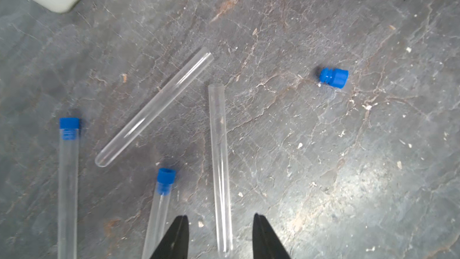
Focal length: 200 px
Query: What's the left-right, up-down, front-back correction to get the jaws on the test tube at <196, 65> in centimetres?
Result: left: 2.1cm; up: 4.6cm; forward: 12.5cm
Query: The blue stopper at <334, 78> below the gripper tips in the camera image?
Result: nope
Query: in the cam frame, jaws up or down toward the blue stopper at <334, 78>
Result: up
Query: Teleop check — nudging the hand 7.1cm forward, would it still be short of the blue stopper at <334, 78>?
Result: yep
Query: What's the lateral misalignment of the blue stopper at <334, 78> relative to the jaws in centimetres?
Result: right: 10.3cm
